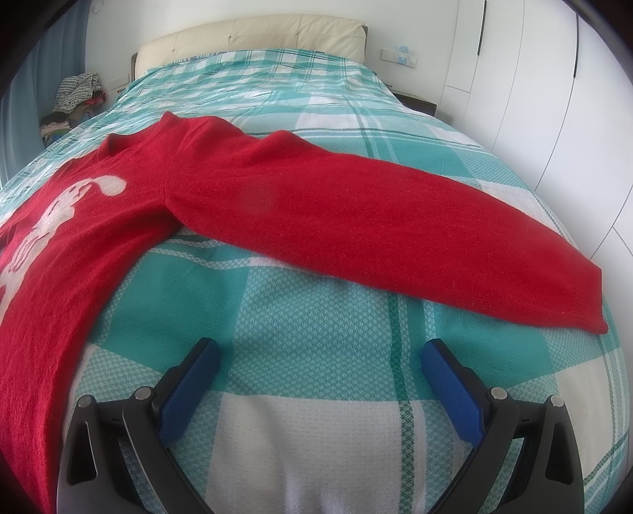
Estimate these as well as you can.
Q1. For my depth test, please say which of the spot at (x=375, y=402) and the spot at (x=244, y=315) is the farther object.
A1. the spot at (x=244, y=315)

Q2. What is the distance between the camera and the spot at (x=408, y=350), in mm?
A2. 103 millimetres

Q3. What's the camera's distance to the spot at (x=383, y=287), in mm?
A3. 122 millimetres

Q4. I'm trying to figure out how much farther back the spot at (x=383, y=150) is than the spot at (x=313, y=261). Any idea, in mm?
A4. 78 millimetres

